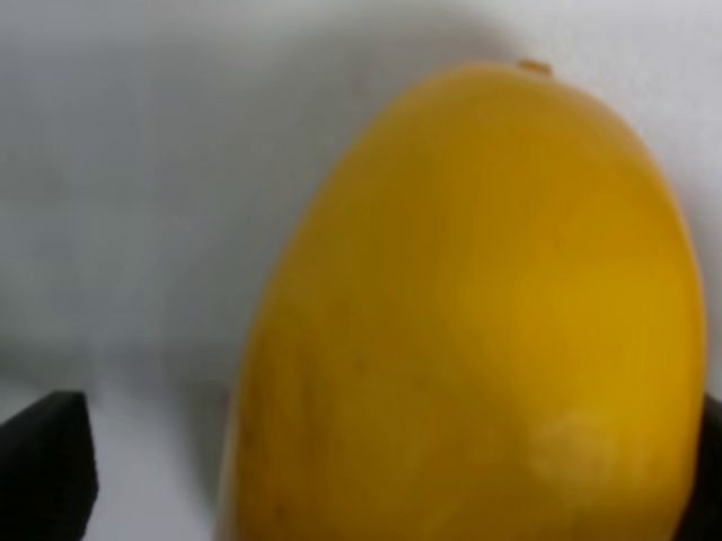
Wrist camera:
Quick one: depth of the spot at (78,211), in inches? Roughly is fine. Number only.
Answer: 5
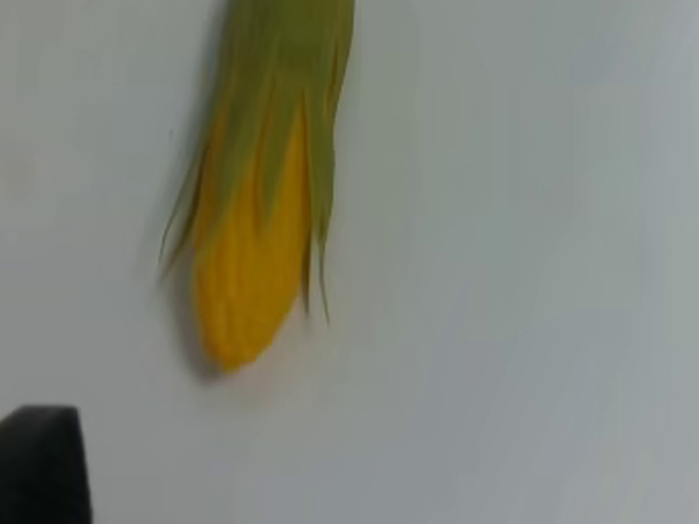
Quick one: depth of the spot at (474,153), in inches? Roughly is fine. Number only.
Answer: 18
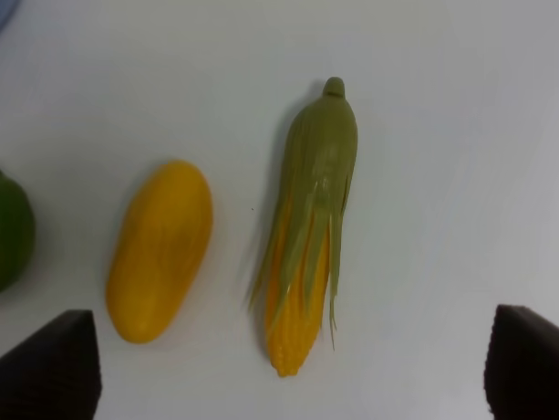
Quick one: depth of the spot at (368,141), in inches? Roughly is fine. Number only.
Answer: 16
